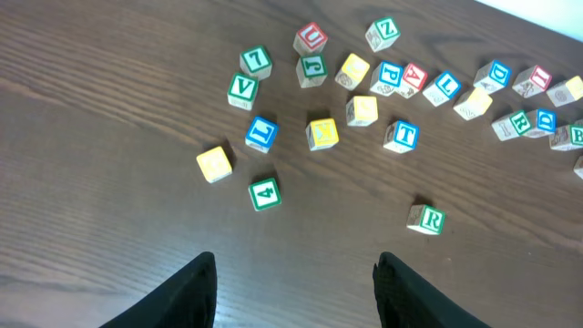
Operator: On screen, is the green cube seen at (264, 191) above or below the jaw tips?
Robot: Above
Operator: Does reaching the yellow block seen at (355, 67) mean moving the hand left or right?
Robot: Right
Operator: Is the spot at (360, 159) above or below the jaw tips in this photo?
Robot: Above
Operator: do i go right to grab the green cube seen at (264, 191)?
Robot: Nope
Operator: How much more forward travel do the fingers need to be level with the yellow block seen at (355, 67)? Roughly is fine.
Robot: Approx. 32 cm
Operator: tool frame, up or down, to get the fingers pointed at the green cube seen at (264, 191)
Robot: Down
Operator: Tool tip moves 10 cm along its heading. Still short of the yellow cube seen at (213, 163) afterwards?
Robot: Yep
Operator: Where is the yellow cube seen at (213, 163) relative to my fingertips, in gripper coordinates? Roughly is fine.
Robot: 9 cm left, then 7 cm down, then 23 cm forward
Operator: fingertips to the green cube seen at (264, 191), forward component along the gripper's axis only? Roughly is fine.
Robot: Approx. 22 cm
